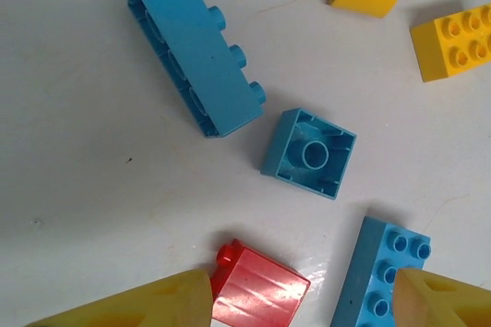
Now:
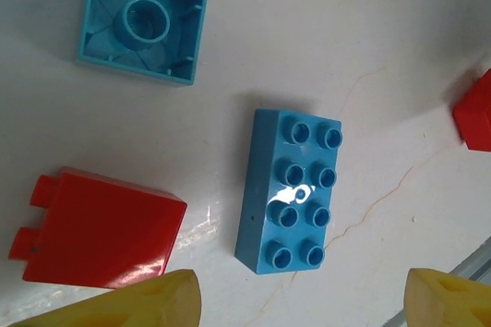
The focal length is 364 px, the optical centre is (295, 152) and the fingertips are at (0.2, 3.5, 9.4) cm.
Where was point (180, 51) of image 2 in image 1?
[327, 174]
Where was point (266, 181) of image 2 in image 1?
[367, 275]
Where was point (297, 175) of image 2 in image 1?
[393, 275]
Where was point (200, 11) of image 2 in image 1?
[348, 152]
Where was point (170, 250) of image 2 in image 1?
[292, 316]
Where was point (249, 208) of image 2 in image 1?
[348, 293]
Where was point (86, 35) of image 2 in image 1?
[281, 163]
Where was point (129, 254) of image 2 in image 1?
[270, 313]
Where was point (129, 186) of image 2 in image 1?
[276, 262]
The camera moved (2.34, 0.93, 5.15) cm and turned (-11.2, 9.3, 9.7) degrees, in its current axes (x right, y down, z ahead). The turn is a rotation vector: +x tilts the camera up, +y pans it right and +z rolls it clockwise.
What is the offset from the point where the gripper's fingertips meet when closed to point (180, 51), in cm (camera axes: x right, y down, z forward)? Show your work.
Match in image 1: (327, 174)
Lens distortion: small
Without the rotation = (327, 174) rotated by (11.2, -9.3, -9.7) degrees = (265, 102)
Shift in x = 265 - 180 = 85 px
Pixels from centre = 265 - 295 = -30 px
Depth = (focal length · move right - pixels from centre · move ahead) / shift = (364 · 2.34 - (-30) · 5.15) / 85 = (851.76 - (-154.5)) / 85 = 1006.26 / 85 = 11.8 cm
Right of the camera = (x - centre x) · depth / focal length = (180 - 295) · 11.8 / 364 = -3.7 cm
Down from the camera = (y - centre y) · depth / focal length = (51 - 152) · 11.8 / 364 = -3.3 cm
From the fingertips = (right, down, depth) - fingertips = (-3.7, -3.3, 11.8) - (0.2, 3.5, 9.4) = (-3.9, -6.8, 2.4) cm
Between the fingers? no
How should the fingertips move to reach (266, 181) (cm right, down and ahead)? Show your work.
Match in image 1: (367, 275)
Lens distortion: small
Without the rotation = (367, 275) rotated by (11.2, -9.3, -9.7) degrees = (318, 190)
Shift in x = 318 - 266 = 52 px
Pixels from centre = 318 - 295 = 23 px
Depth = (focal length · move right - pixels from centre · move ahead) / shift = (364 · 2.34 - 23 · 5.15) / 52 = (851.76 - 118.45) / 52 = 733.31 / 52 = 14.1 cm
Right of the camera = (x - centre x) · depth / focal length = (266 - 295) · 14.1 / 364 = -1.1 cm
Down from the camera = (y - centre y) · depth / focal length = (181 - 152) · 14.1 / 364 = 1.1 cm
From the fingertips = (right, down, depth) - fingertips = (-1.1, 1.1, 14.1) - (0.2, 3.5, 9.4) = (-1.3, -2.4, 4.7) cm
Between the fingers? no
